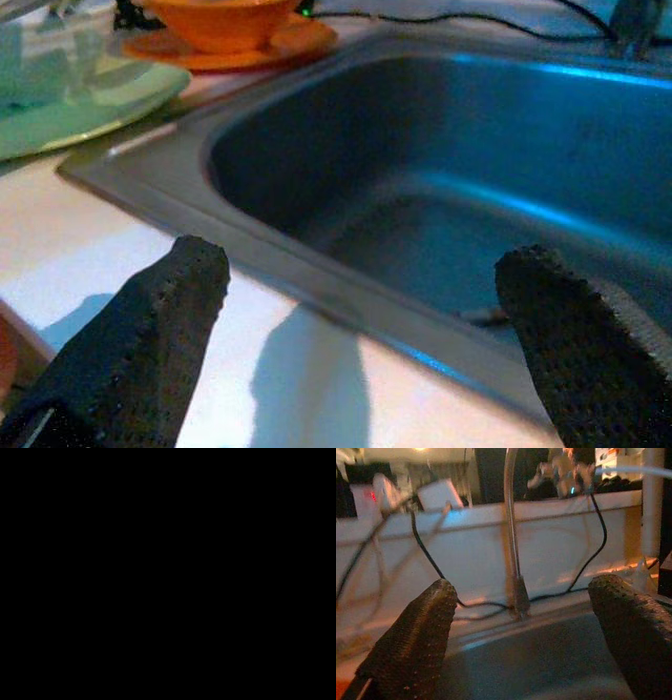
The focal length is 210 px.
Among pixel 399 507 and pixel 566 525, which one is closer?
pixel 399 507

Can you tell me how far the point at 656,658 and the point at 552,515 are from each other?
0.42m

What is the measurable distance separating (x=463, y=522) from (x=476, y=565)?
8.8 cm

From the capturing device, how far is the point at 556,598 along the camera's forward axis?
1.630ft

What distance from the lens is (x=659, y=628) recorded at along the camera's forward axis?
61mm

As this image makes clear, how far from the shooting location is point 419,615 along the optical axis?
0.07 meters

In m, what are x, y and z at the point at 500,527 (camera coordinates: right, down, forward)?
(-0.011, -0.092, 0.426)

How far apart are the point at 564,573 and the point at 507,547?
0.16m

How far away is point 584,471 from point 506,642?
0.984 feet

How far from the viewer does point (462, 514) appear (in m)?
0.39

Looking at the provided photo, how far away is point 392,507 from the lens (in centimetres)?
36.8

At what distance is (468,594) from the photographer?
0.44 metres

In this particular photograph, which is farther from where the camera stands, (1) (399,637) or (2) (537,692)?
(2) (537,692)

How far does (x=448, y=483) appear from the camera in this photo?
1.185 ft

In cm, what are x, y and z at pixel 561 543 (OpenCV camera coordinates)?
(13.0, -6.9, 49.0)

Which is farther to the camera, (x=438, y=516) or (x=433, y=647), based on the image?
(x=438, y=516)

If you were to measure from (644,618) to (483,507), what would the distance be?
0.37m

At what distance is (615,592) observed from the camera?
0.265 ft

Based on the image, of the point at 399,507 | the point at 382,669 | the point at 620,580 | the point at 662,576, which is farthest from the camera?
the point at 662,576

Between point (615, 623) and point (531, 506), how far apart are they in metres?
0.38

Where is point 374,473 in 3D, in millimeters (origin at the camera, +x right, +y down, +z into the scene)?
(-242, -184, 387)

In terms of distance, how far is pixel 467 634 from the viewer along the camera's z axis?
40.0 centimetres

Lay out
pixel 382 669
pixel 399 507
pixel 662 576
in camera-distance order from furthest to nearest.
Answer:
pixel 662 576 → pixel 399 507 → pixel 382 669
